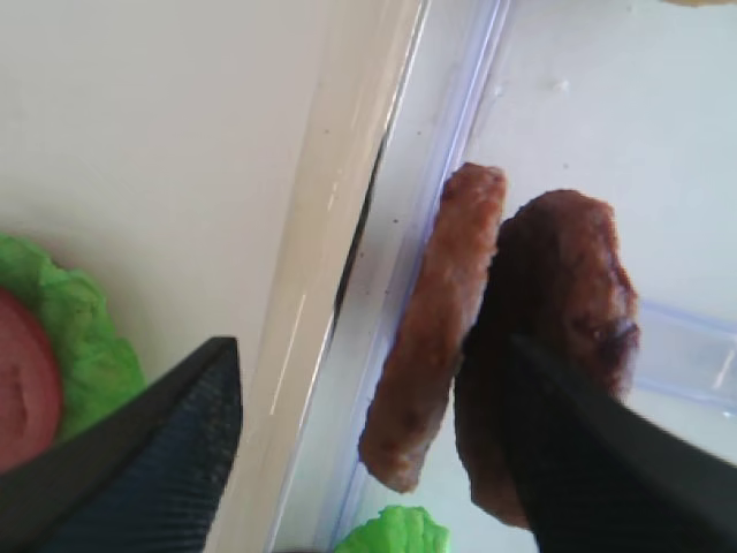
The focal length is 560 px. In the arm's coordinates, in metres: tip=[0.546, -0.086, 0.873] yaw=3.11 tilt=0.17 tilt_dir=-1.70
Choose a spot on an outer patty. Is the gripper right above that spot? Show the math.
Outer patty: at (412, 391)
Spot straight below the gripper: (369, 373)
Offset right in the image ≈ 0.008 m
Offset up in the image ≈ -0.002 m
Image right, in the arm's axes = (cos(yaw), sin(yaw)) = (cos(3.11), sin(3.11)) = (-1.000, 0.032)
Image up, in the arm's axes = (-sin(yaw), cos(yaw)) = (-0.032, -1.000)
Move = offset right × image right + offset up × image up = 0.008 × (-1.000, 0.032) + (-0.002) × (-0.032, -1.000) = (-0.008, 0.002) m
Goal = tip + move = (0.546, -0.086) + (-0.008, 0.002) = (0.538, -0.084) m
Distance to move = √((-0.008)² + 0.002²) = 0.008 m
Lined up (within 0.02 m)? 0.008 < 0.02, so yes
